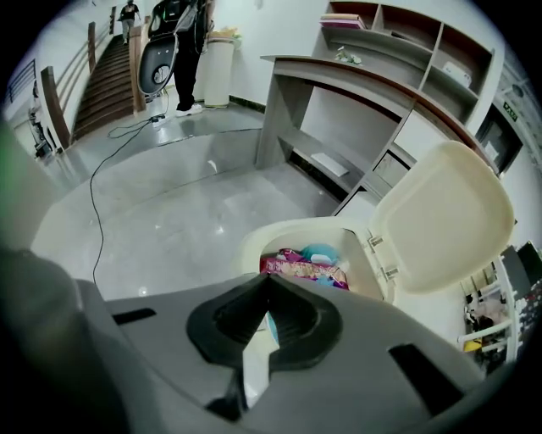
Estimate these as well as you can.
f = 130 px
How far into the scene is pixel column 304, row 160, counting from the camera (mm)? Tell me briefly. Pixel column 304, row 160 has a depth from the camera of 1030mm.
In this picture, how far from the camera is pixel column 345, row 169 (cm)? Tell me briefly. Along the camera's viewing axis, pixel column 345, row 169 is 63.1cm out.
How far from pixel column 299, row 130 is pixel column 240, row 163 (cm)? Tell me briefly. The estimated distance from pixel column 299, row 130 to pixel column 240, row 163 is 48.5cm.
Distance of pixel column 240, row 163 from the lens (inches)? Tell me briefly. Measured from the camera, pixel column 240, row 163 is 35.2in away.
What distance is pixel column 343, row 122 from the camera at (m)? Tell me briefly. In camera coordinates, pixel column 343, row 122 has a depth of 0.648m.
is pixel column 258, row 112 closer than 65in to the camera yes
